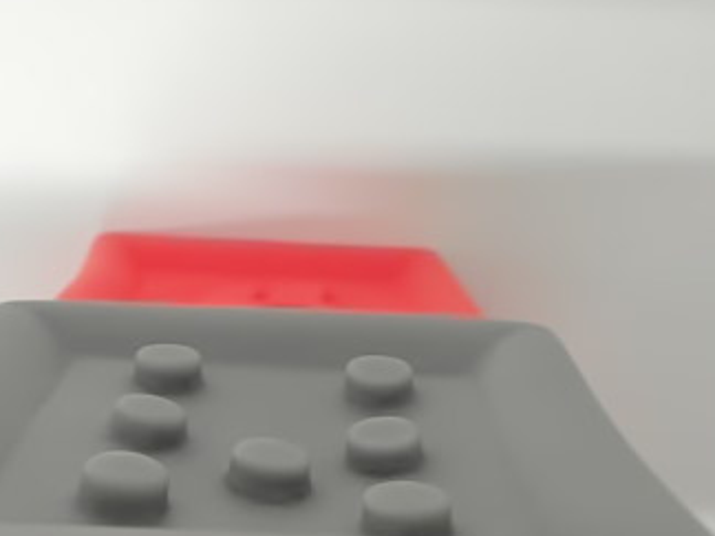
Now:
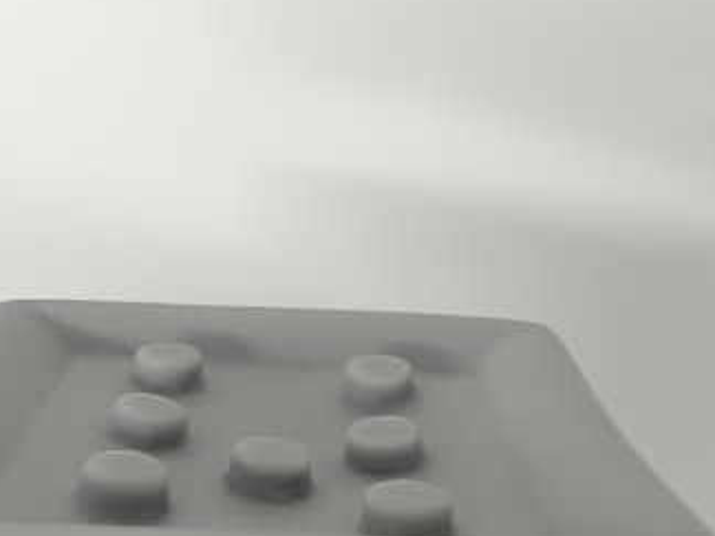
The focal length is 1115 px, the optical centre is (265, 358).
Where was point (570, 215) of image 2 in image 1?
out of view
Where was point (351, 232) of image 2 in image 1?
out of view
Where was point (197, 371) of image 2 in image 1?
moved
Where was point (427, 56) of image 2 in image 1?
out of view
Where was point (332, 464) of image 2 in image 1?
moved
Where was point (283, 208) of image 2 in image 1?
out of view
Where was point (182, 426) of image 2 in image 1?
moved
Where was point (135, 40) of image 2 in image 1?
out of view
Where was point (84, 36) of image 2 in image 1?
out of view
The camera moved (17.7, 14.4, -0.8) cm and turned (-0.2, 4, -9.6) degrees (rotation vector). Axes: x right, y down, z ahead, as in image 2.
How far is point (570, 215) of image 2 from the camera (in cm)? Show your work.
Same point in image 1: out of view, so can't triangulate
Depth by eye ~ 22.2 cm
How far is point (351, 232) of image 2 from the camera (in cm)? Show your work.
Same point in image 1: out of view, so can't triangulate
Depth by eye ~ 22.3 cm
